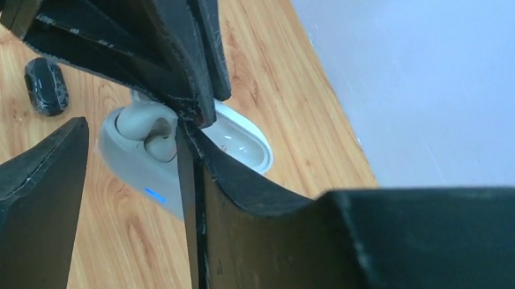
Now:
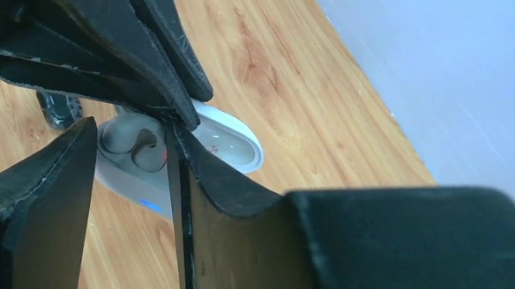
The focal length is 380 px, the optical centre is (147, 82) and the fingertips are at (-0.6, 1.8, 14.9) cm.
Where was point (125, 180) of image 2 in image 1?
[134, 167]
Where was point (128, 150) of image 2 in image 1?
[141, 137]
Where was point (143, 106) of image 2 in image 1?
[163, 96]
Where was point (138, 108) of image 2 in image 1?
[158, 97]
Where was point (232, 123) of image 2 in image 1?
[246, 125]
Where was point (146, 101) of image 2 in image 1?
[168, 91]
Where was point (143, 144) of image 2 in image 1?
[155, 134]
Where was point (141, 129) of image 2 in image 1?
[158, 119]
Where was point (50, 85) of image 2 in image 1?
[76, 61]
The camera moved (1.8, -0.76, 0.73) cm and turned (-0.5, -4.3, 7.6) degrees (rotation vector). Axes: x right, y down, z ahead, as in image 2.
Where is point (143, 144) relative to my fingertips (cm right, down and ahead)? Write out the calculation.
Same point in image 1: (155, 134)
Lens distortion: small
Without the rotation = (155, 134) rotated by (0.5, 4.3, -7.6) degrees = (190, 127)
Disparity in x = 190 − 143 = 47 px
Pixels from centre = 190 − 147 = 43 px
Depth = (focal length × move right − pixels from centre × move ahead) ÷ disparity = (380 × 1.8 − 43 × 0.73) ÷ 47 = (684 − 31.39) ÷ 47 = 652.61 ÷ 47 = 13.9 cm
Right of the camera = (x − centre x) × depth ÷ focal length = (143 − 147) × 13.9 ÷ 380 = -0.1 cm
Down from the camera = (y − centre y) × depth ÷ focal length = (144 − 82) × 13.9 ÷ 380 = 2.3 cm
From the fingertips = (right, down, depth) − fingertips = (-0.1, 2.3, 13.9) − (-0.6, 1.8, 14.9) = (0.5, 0.5, -1.0) cm
Between the fingers? yes
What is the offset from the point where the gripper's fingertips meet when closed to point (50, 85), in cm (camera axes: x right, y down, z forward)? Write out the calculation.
Same point in image 1: (76, 61)
Lens distortion: small
Without the rotation = (76, 61) rotated by (0.5, 4.3, -7.6) degrees = (103, 66)
Disparity in x = 103 − 50 = 53 px
Pixels from centre = 103 − 147 = -44 px
Depth = (focal length × move right − pixels from centre × move ahead) ÷ disparity = (380 × 1.8 − (-44) × 0.73) ÷ 53 = (684 − (-32.12)) ÷ 53 = 716.12 ÷ 53 = 13.5 cm
Right of the camera = (x − centre x) × depth ÷ focal length = (50 − 147) × 13.5 ÷ 380 = -3.4 cm
Down from the camera = (y − centre y) × depth ÷ focal length = (85 − 82) × 13.5 ÷ 380 = 0.1 cm
From the fingertips = (right, down, depth) − fingertips = (-3.4, 0.1, 13.5) − (-0.6, 1.8, 14.9) = (-2.8, -1.7, -1.4) cm
Between the fingers? no
